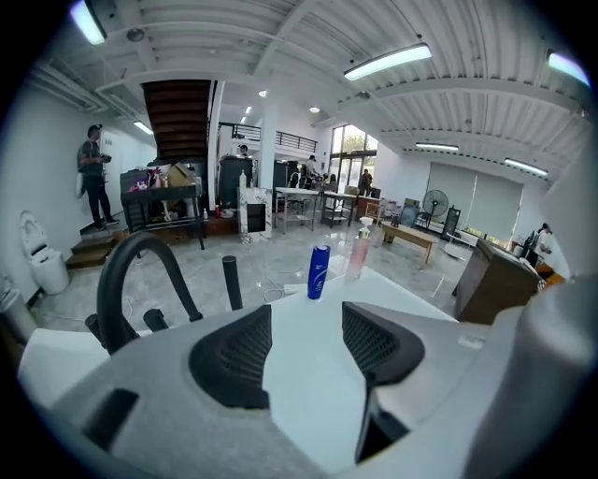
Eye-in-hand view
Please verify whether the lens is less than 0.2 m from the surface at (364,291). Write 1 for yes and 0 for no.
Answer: 0
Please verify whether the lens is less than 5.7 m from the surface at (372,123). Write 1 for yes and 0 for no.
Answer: 1
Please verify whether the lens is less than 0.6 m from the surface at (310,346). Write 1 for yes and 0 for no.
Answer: 1
